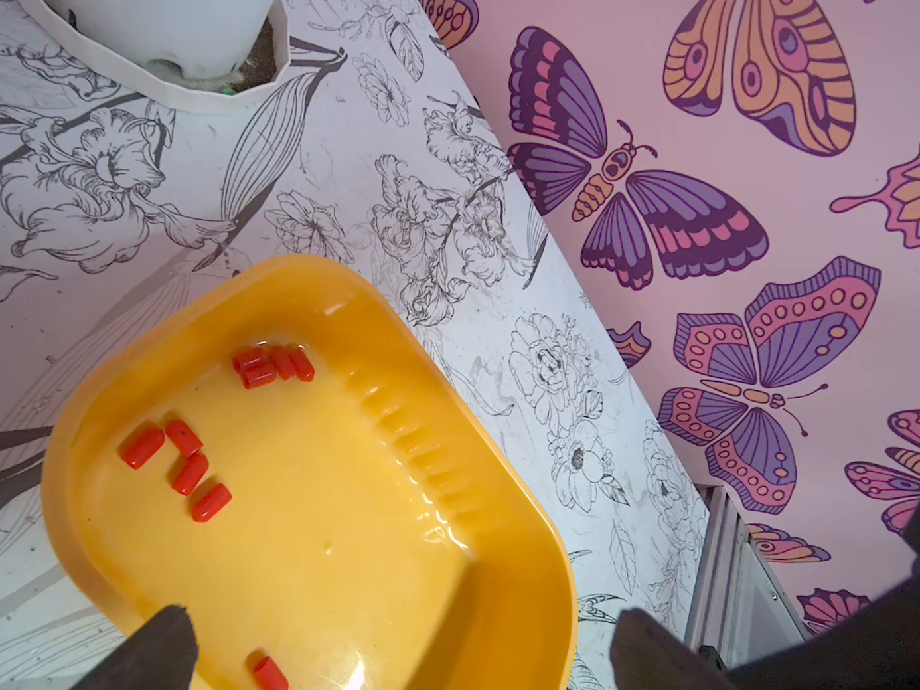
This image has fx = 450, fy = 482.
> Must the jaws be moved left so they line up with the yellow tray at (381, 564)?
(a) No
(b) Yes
(b) Yes
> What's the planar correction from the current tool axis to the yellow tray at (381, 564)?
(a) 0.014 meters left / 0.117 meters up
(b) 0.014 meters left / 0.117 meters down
(b) 0.014 meters left / 0.117 meters down
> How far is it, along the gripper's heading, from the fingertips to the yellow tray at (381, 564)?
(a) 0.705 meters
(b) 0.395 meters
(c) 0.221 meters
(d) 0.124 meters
(d) 0.124 meters
